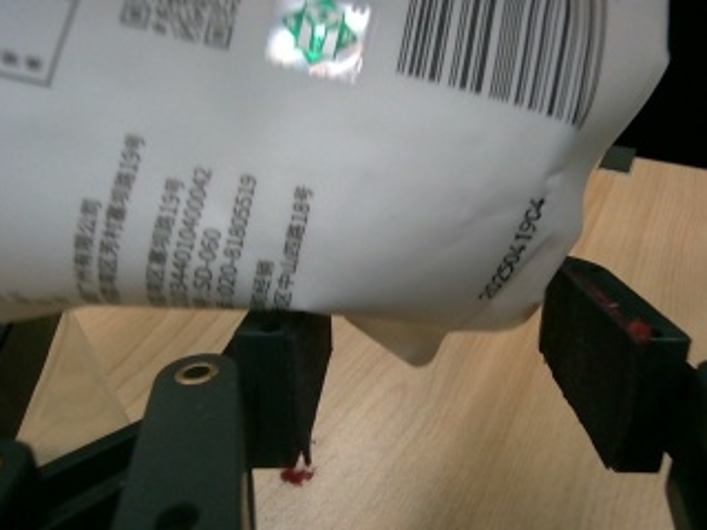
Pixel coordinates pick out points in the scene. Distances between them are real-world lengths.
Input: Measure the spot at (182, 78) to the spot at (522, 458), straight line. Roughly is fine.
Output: About 0.15 m apart.
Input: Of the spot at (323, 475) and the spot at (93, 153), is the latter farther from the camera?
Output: no
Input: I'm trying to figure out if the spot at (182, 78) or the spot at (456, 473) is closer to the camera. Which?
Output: The spot at (182, 78) is closest.
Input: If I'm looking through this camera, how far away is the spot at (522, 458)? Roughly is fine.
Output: Roughly 0.16 m.
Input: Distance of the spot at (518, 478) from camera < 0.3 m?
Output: yes
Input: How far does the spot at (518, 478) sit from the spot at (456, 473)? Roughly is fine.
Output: I'd say 0.02 m.
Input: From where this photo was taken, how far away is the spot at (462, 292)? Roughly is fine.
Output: 0.07 m or so.
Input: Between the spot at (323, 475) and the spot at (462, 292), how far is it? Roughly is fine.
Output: Looks like 0.11 m.
